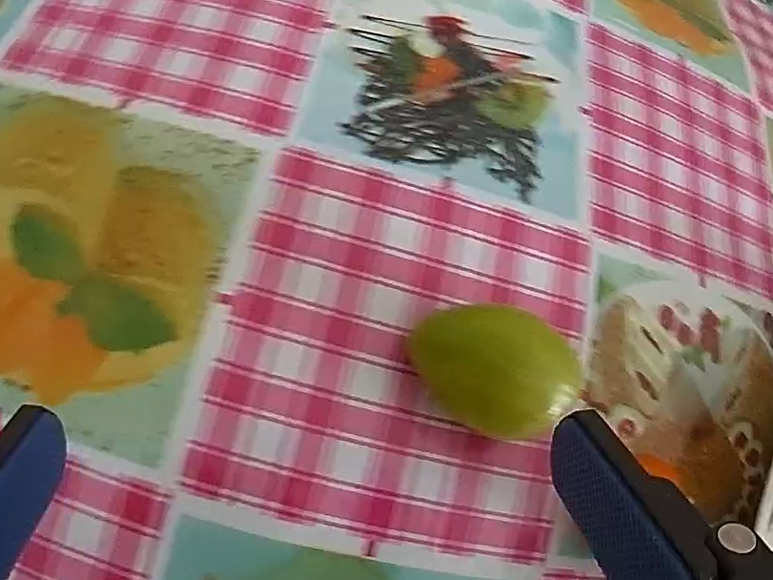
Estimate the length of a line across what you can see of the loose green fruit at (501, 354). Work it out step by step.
Actual span ~ 3.8 cm
Edge pixels: (454, 422), (530, 313)
Span in the image = sqrt((530 - 454)**2 + (422 - 313)**2) = 133 px
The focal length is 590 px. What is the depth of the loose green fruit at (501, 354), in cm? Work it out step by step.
Depth = focal length * actual span / span in the image = 590 * 3.8 / 133 = 16.9 cm
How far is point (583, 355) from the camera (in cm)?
19.0
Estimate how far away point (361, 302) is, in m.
0.190
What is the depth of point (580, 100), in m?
0.236
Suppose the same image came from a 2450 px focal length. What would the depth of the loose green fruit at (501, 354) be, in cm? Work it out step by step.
Depth = focal length * actual span / span in the image = 2450 * 3.8 / 133 = 70.0 cm
